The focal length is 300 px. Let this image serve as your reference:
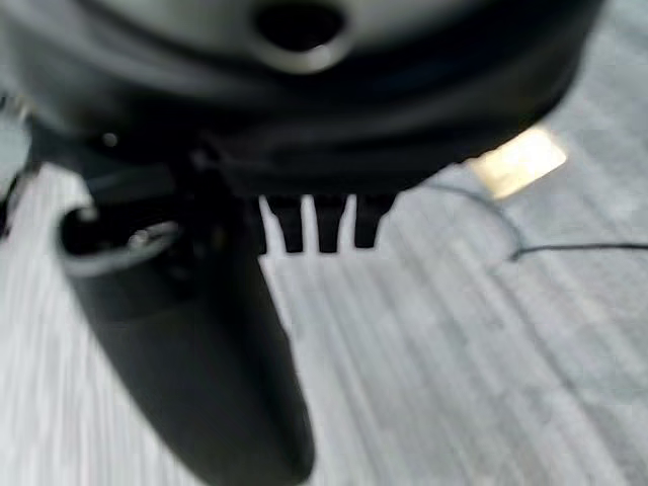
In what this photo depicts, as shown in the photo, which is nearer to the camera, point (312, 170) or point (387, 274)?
point (312, 170)

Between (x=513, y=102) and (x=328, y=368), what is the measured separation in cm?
85.1

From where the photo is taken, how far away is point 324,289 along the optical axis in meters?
0.88

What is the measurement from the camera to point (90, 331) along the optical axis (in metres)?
0.06

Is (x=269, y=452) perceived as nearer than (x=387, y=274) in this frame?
Yes

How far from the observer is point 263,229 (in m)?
0.13

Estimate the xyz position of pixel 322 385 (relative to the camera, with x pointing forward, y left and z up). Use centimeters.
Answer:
(83.6, 0.2, -36.0)

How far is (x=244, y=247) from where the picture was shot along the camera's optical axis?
0.07 metres

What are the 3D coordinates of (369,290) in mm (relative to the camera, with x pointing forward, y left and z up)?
(791, -119, -94)

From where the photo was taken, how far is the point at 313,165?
0.197 ft

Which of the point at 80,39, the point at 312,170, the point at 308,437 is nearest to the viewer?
the point at 80,39

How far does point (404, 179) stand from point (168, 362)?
0.205 feet

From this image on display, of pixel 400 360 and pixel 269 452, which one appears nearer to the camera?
pixel 269 452

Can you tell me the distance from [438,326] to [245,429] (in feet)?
2.23

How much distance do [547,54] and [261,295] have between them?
2.67 inches

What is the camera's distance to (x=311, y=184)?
0.223 ft

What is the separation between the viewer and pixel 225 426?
0.232ft

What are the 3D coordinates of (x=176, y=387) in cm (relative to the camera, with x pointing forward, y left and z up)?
(6.4, 3.1, -2.8)

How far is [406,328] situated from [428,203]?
1.003ft

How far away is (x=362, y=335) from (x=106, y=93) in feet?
2.57

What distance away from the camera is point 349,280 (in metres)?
0.83

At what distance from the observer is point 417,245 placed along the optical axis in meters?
0.74

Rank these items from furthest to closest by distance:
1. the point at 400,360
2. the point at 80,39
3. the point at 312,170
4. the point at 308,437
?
the point at 400,360
the point at 308,437
the point at 312,170
the point at 80,39
